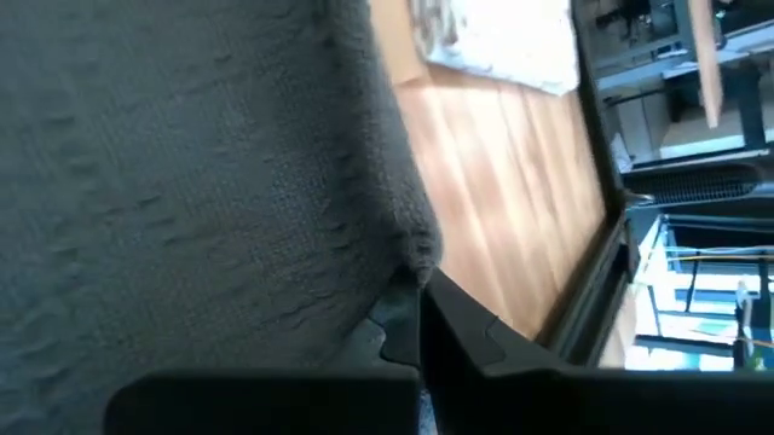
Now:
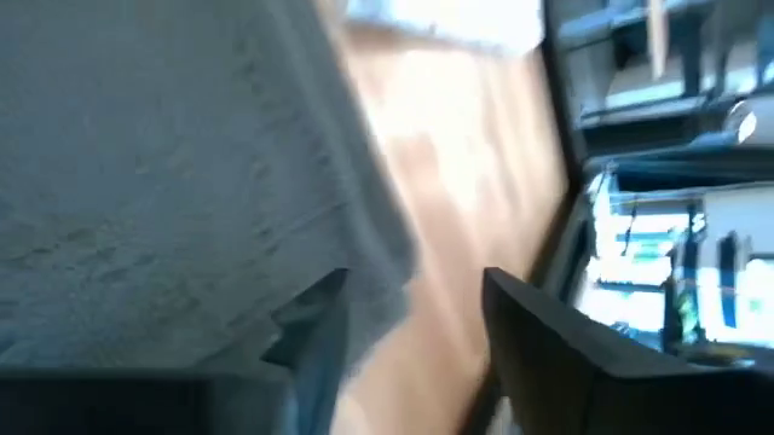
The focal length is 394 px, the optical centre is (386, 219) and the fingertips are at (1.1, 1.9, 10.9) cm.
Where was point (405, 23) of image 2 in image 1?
[469, 67]
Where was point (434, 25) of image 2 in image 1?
[492, 67]
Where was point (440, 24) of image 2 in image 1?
[496, 66]
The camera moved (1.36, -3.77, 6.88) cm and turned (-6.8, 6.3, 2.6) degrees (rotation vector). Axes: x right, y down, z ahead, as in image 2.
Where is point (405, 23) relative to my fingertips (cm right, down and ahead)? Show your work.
Match in image 1: (469, 67)
Lens distortion: small
With the camera's turn undone = (469, 67) rotated by (6.8, -6.3, -2.6) degrees = (420, 11)
Parallax in x = 420 - 405 = 15 px
Pixels from centre = 420 - 386 = 34 px
Depth = (focal length * move right - pixels from centre * move ahead) / parallax = (394 * 1.36 - 34 * 6.88) / 15 = (535.84 - 233.92) / 15 = 301.92 / 15 = 20.1 cm
Right of the camera = (x - centre x) * depth / focal length = (405 - 386) * 20.1 / 394 = 1.0 cm
Down from the camera = (y - centre y) * depth / focal length = (23 - 219) * 20.1 / 394 = -10.0 cm
From the fingertips = (right, down, depth) - fingertips = (1.0, -10.0, 20.1) - (1.1, 1.9, 10.9) = (-0.1, -11.9, 9.2) cm
Is that point where the fingertips would close? no
